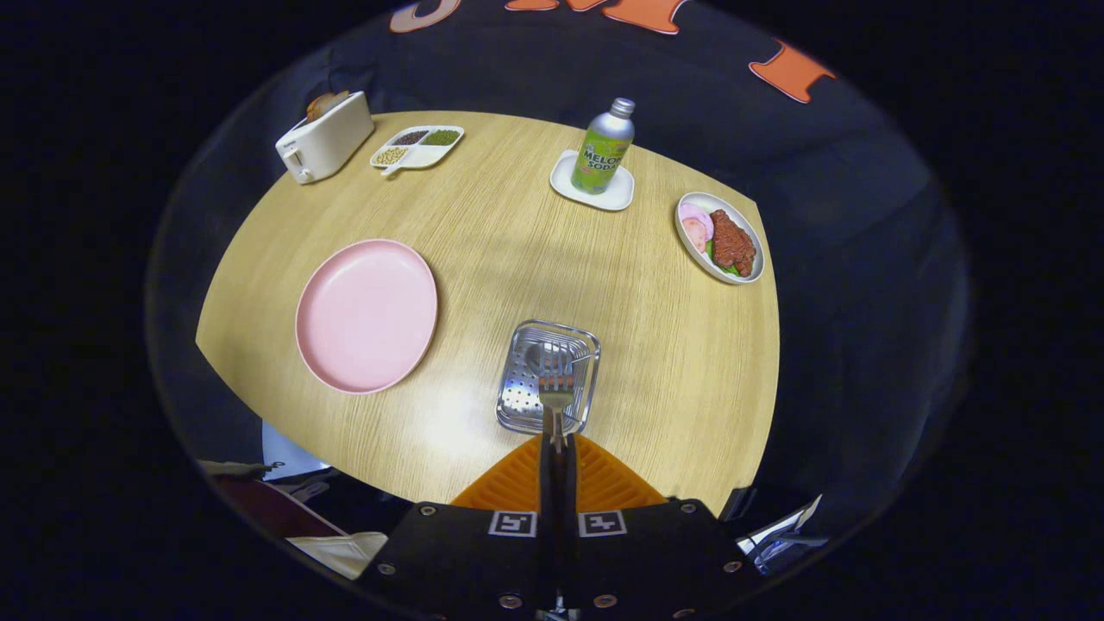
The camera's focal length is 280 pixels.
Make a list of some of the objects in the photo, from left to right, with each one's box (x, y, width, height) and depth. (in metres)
pink round plate: [296, 239, 141, 155]; 0.292 m
white divided tray: [370, 125, 94, 44]; 0.358 m
green soda bottle: [571, 97, 64, 97]; 0.275 m
brown fried meat: [710, 210, 46, 67]; 0.392 m

